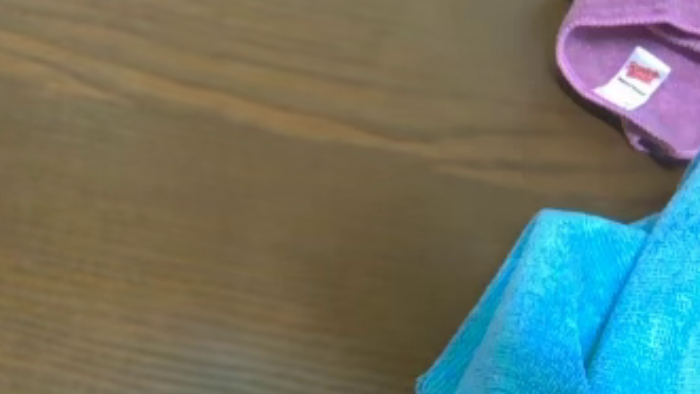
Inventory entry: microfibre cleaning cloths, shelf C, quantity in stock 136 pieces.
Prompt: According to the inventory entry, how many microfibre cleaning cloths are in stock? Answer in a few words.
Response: 136 pieces

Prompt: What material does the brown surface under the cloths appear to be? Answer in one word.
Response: Wood

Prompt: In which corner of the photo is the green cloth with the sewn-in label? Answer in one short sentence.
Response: The cloth with the sewn-in label is purple, not green, and it's in the top right corner.

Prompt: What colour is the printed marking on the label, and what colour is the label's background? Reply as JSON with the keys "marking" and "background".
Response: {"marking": "red", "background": "white"}

Prompt: how far away is the nubby blue cloth @ (669, 339) from the camera in this shot
I need it in mm.
Response: 220 mm.

